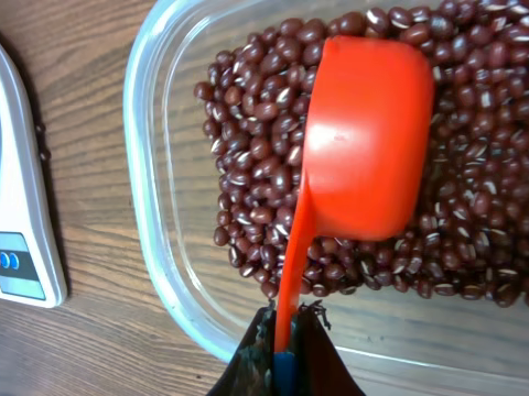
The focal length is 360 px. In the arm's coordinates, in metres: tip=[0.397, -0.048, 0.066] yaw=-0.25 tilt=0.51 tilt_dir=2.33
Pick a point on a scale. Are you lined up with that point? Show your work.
Scale: at (3, 260)
Spot straight below the gripper: (340, 277)
Offset right in the picture ≈ -0.282 m
Offset up in the picture ≈ -0.047 m, ignoring height (the point only appears above the landing spot because of the viewpoint)
Picture right, in the arm's axes = (cos(yaw), sin(yaw)) = (cos(-0.25), sin(-0.25)) = (0.969, -0.247)
Picture up, in the arm's axes = (-sin(yaw), cos(yaw)) = (0.247, 0.969)
Move = offset right × picture right + offset up × picture up = -0.282 × (0.969, -0.247) + (-0.047) × (0.247, 0.969) = (-0.285, 0.024) m
New position = tip + move = (0.397, -0.048) + (-0.285, 0.024) = (0.112, -0.024) m
Length of the move = √((-0.285)² + 0.024²) = 0.286 m
Lined up (within 0.02 m)? 0.286 ≥ 0.02, so no
